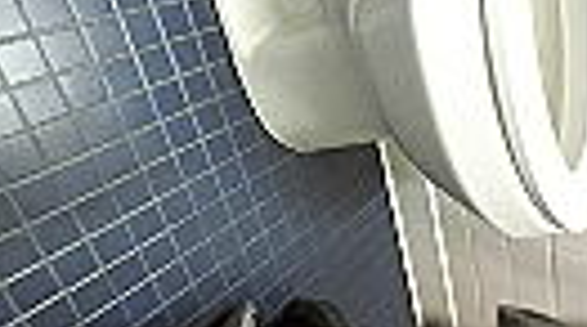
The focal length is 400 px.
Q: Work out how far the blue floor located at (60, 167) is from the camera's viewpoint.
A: 51.0 cm
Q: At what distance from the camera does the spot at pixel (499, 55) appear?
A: 31.5 cm
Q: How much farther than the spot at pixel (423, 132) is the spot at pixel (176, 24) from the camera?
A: 19.9 cm
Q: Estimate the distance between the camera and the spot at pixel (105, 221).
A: 54.9 cm
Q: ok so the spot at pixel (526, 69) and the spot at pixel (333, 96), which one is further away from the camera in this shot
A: the spot at pixel (333, 96)
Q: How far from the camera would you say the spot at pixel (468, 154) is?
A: 38.0 cm
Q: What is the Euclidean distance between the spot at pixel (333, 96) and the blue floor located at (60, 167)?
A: 37.6 cm
